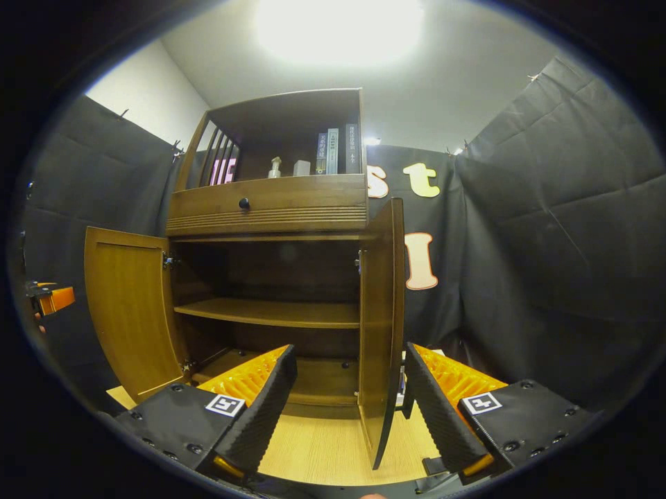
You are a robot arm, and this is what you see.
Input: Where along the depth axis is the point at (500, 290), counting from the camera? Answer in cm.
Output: Roughly 67.7 cm.
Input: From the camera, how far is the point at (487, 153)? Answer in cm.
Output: The camera is 75.3 cm from the point at (487, 153).
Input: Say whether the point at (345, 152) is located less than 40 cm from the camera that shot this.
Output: Nope.
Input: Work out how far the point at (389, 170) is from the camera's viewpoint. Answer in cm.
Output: I'd estimate 116.2 cm.
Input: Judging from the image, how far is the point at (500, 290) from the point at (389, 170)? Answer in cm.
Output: Best guess: 90.9 cm.
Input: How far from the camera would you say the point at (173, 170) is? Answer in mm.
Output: Close to 1044 mm.
